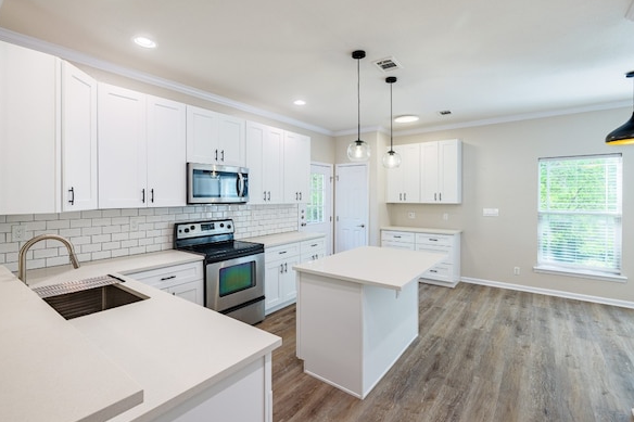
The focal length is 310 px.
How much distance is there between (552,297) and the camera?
4.30 m

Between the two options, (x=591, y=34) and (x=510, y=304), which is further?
(x=510, y=304)

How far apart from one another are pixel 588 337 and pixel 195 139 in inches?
179

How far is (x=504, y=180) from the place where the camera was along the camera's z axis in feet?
15.4

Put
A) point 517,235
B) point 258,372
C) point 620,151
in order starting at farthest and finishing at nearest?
point 517,235, point 620,151, point 258,372

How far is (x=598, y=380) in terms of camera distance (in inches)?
95.7

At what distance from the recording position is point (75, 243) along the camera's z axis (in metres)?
2.67

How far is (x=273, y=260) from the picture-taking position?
3712 mm

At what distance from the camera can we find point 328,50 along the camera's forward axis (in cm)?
254

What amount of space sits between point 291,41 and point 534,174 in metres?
4.06

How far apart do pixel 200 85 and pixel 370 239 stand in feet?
11.8

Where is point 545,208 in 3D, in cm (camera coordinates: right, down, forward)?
(336, -3, 442)

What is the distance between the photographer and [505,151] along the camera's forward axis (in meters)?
4.66

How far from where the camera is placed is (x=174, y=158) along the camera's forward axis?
9.94 ft

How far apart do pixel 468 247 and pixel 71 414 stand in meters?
5.38

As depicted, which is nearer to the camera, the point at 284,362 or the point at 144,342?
the point at 144,342

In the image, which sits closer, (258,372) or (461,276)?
(258,372)

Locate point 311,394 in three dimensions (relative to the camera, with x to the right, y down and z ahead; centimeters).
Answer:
(-4, 137, 232)

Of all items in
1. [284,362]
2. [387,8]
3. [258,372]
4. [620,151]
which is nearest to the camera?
[258,372]

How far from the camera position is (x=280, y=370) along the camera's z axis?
103 inches

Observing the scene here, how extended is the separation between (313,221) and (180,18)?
12.3ft

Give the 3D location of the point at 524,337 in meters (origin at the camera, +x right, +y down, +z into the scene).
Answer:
(2.15, 1.31, 3.15)

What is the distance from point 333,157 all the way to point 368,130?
0.87 metres
